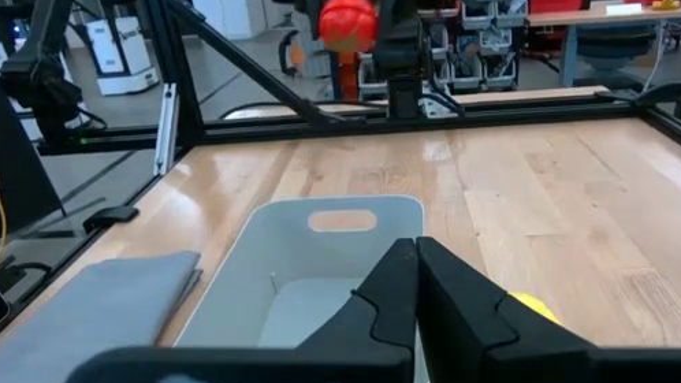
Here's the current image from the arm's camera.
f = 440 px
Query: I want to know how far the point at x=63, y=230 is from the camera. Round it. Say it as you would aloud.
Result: Two hundred thirty-five centimetres
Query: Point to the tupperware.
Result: x=316, y=307
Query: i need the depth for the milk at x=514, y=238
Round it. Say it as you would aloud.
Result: Not found
